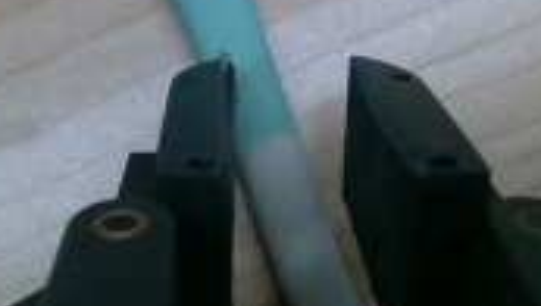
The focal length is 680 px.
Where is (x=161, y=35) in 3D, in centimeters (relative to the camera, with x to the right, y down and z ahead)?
(-1.9, -2.1, 11.7)

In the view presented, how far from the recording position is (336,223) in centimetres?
10.0

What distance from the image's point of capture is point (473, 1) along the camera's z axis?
0.12 metres

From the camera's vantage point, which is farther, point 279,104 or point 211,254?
point 279,104

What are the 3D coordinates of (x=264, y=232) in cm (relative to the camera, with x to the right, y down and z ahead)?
(-0.1, 1.1, 9.7)

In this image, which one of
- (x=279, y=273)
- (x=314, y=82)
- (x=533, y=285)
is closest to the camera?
(x=533, y=285)

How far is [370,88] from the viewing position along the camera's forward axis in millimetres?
88

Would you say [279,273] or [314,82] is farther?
[314,82]

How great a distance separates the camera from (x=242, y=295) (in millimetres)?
100

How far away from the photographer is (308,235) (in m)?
0.10

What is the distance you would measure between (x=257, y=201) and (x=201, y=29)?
1.15 inches

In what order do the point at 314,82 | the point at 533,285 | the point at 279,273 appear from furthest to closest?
the point at 314,82
the point at 279,273
the point at 533,285

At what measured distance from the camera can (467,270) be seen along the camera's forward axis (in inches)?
3.09

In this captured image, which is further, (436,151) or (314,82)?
(314,82)

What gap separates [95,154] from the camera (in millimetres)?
114

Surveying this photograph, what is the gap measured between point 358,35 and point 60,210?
2.33 inches

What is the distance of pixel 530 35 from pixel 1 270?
100 millimetres

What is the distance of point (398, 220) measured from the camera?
0.259ft

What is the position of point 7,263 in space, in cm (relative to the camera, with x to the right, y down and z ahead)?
(-4.3, 1.8, 11.1)

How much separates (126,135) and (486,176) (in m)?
0.06

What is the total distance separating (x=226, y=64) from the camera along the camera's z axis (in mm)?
92

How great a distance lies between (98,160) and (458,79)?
64 millimetres
